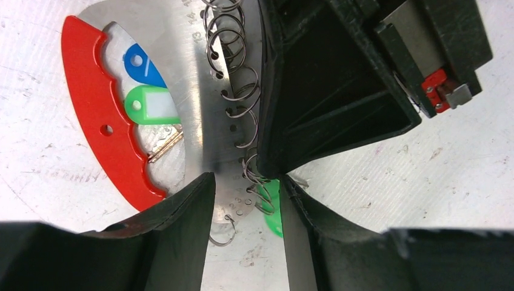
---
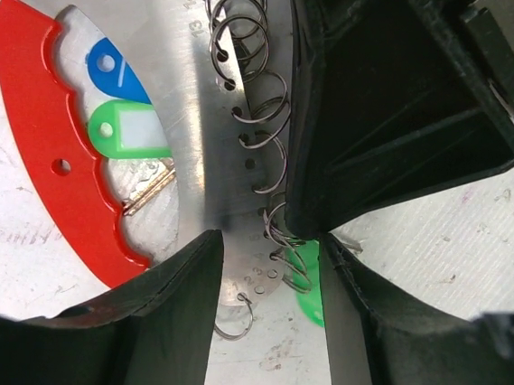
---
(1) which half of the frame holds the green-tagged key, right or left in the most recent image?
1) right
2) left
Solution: 2) left
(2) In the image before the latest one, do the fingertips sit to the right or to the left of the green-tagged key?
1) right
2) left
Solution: 1) right
